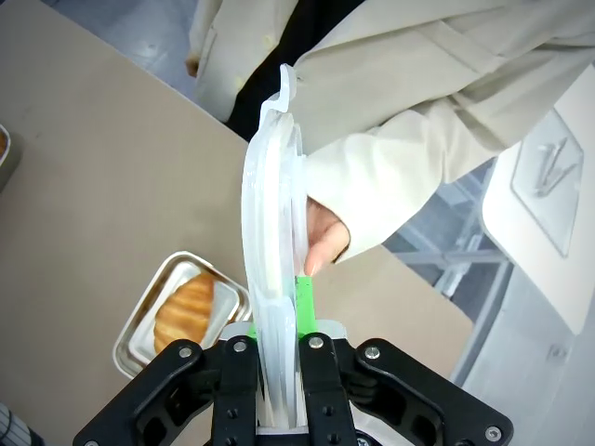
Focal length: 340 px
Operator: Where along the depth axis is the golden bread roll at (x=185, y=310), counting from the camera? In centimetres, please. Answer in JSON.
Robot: {"value_cm": 40.5}
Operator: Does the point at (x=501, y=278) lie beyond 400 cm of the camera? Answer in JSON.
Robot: {"value": false}
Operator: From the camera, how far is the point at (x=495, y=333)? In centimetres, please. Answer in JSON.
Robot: {"value_cm": 155.8}
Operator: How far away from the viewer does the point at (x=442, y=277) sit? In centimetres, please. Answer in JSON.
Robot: {"value_cm": 161.5}
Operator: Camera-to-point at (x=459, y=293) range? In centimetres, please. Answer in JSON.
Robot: {"value_cm": 163.5}
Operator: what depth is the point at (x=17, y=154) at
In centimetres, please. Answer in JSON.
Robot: {"value_cm": 39.4}
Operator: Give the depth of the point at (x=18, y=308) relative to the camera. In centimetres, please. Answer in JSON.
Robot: {"value_cm": 37.9}
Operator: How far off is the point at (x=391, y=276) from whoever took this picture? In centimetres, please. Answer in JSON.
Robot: {"value_cm": 53.9}
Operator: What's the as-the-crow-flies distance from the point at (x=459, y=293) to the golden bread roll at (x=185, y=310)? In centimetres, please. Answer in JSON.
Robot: {"value_cm": 160.3}
